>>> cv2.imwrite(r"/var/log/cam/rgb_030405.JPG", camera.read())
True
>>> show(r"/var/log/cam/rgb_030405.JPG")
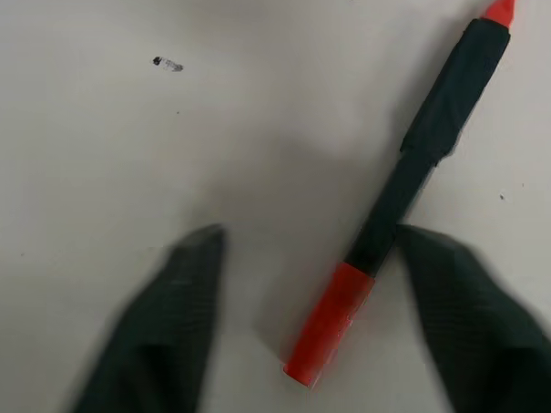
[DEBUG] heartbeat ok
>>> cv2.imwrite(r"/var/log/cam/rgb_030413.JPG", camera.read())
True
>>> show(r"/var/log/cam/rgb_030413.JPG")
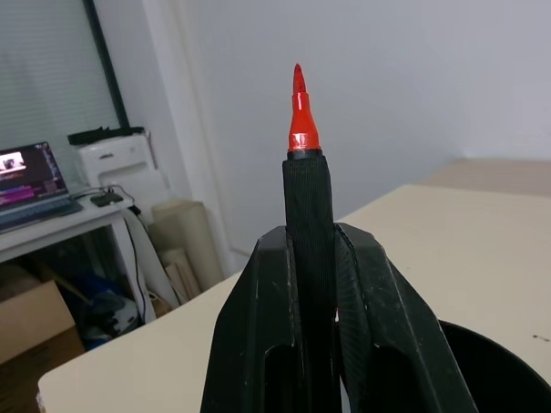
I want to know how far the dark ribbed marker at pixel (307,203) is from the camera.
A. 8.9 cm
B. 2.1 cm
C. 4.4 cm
A
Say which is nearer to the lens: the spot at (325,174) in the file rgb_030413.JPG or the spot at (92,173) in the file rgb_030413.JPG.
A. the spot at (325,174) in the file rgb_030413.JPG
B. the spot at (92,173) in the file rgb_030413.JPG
A
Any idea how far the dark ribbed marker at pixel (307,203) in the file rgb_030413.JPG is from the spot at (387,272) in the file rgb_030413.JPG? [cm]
2.7 cm
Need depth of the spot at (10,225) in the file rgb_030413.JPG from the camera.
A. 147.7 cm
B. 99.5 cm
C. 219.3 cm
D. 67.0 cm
B
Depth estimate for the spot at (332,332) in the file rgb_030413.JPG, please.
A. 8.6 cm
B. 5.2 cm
A
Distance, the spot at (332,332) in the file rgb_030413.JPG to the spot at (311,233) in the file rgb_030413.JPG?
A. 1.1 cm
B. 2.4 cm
B
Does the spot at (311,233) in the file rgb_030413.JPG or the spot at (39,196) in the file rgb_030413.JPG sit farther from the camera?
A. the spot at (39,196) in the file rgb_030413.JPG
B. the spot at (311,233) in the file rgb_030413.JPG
A
